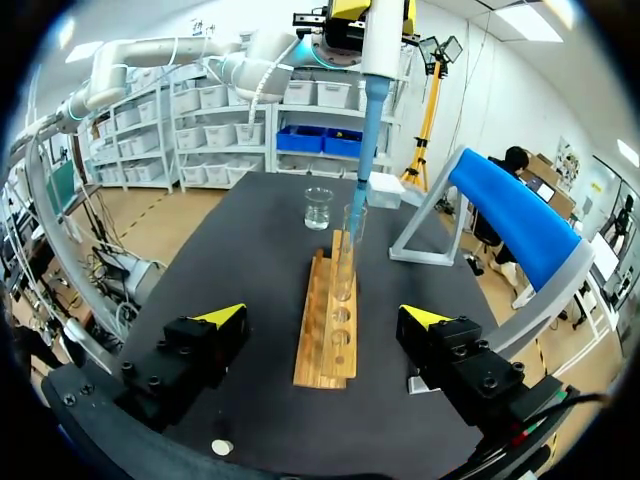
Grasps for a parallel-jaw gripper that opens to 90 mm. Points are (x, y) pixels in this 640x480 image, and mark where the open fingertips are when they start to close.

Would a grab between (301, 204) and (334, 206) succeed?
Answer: Yes

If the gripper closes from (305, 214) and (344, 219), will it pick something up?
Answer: No

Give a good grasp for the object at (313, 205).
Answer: [[300, 204], [335, 207]]

